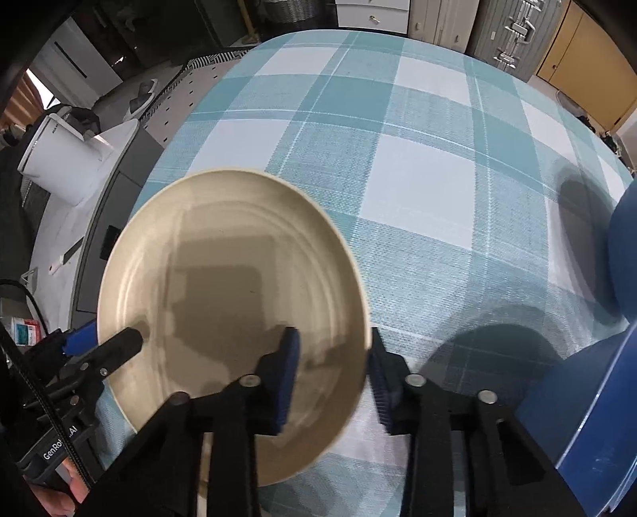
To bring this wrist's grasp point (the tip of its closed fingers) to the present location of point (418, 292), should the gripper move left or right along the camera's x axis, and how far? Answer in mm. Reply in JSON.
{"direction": "right", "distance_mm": 50}

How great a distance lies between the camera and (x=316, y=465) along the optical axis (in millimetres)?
120

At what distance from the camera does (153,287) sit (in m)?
0.15

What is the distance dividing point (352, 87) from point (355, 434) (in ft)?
0.89

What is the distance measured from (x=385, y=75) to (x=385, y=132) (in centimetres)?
9.0

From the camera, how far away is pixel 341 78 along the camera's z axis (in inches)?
7.01

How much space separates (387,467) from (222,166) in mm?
245

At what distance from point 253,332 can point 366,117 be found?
0.18 m

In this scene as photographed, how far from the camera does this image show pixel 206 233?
0.15 m

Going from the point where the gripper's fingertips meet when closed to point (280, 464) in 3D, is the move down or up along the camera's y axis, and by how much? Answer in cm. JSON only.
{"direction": "down", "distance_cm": 6.9}

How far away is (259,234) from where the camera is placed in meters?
0.14

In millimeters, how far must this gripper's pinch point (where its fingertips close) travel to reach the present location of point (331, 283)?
32

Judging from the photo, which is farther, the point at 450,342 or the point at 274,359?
the point at 450,342

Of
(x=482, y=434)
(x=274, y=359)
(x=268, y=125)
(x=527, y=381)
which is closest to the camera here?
(x=482, y=434)

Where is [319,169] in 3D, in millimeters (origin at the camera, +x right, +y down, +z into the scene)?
(-7, -73, 157)

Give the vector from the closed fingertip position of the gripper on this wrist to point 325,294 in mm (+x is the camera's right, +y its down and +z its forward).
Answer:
(-3, -26, 3)

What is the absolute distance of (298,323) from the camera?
134 millimetres

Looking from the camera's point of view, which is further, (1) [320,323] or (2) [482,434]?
(1) [320,323]

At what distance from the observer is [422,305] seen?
134 millimetres

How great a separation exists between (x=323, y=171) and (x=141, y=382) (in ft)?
0.67

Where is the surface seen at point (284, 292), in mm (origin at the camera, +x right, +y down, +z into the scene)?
(-26, 9, 137)

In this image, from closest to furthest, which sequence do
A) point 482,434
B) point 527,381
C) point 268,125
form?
point 482,434
point 527,381
point 268,125

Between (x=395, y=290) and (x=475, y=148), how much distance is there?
137mm

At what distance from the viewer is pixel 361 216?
0.15m

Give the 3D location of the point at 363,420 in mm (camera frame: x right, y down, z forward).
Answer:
(20, 85, 124)

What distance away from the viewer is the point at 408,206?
14.7 centimetres

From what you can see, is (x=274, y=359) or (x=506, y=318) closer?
(x=274, y=359)
